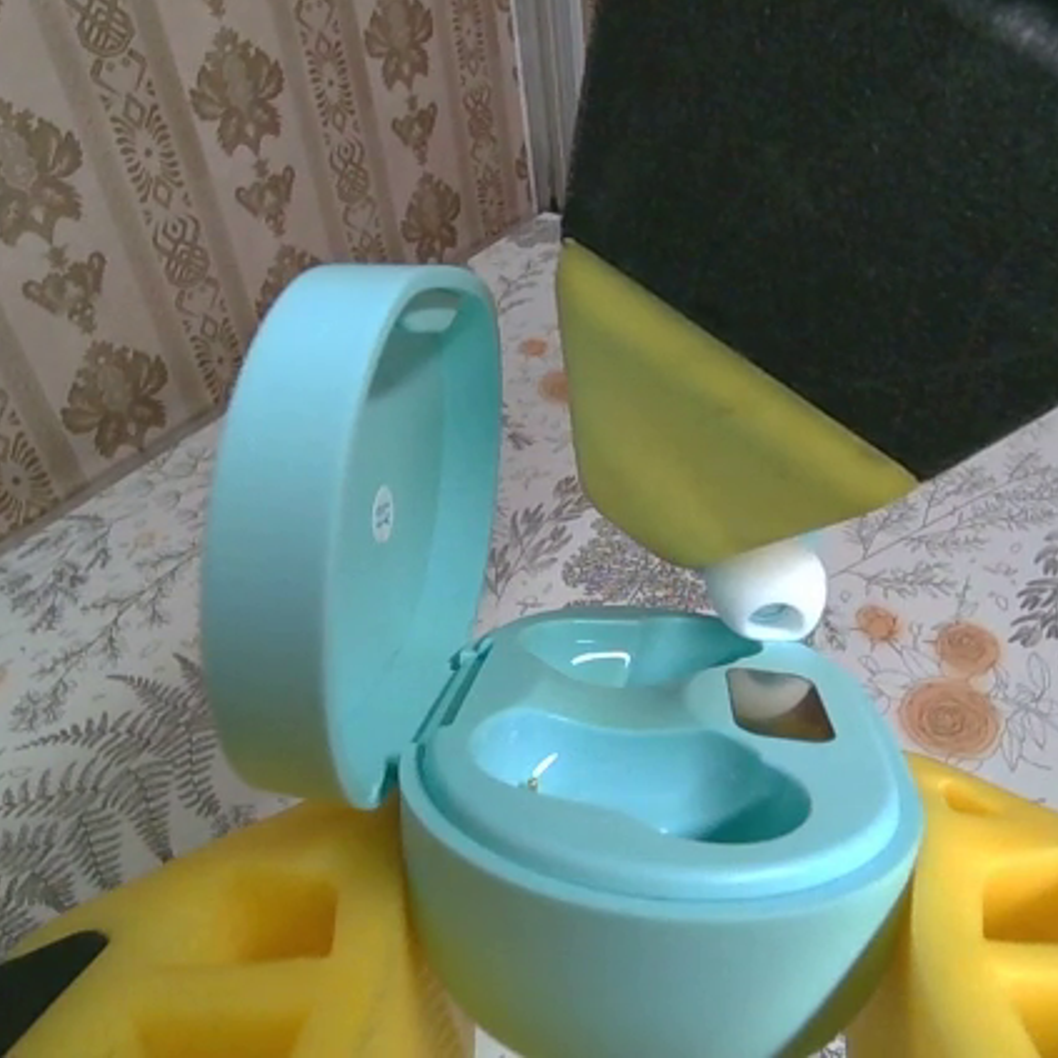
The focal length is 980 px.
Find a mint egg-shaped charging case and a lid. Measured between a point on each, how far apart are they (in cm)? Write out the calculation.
Mint egg-shaped charging case: pixel (564, 744), depth ≈ 7.8 cm
Lid: pixel (323, 501), depth ≈ 5.4 cm
Offset in the image plane ≈ 2.4 cm
Depth offset = 7.8 - 5.4 = 2.4 cm
Total distance = √(offset in the image plane² + depth offset²) = √(2.4² + 2.4²) = 3.4 cm
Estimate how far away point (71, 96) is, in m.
0.503
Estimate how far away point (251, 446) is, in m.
0.056
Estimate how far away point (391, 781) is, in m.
0.072
